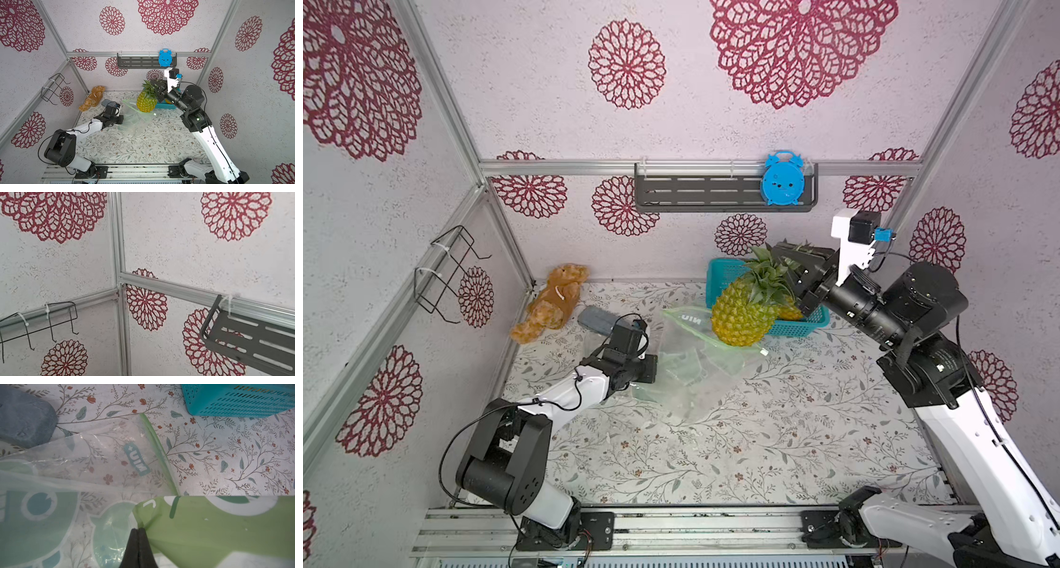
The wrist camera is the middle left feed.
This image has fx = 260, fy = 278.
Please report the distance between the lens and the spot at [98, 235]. 88.0 cm
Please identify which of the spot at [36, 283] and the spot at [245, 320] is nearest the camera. The spot at [245, 320]
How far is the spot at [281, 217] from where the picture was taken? 52.8 cm
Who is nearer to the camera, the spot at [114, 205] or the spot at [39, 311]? The spot at [39, 311]
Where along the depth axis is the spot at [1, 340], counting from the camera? 66.5 cm
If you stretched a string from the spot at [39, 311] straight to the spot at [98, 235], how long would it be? 30.9 cm
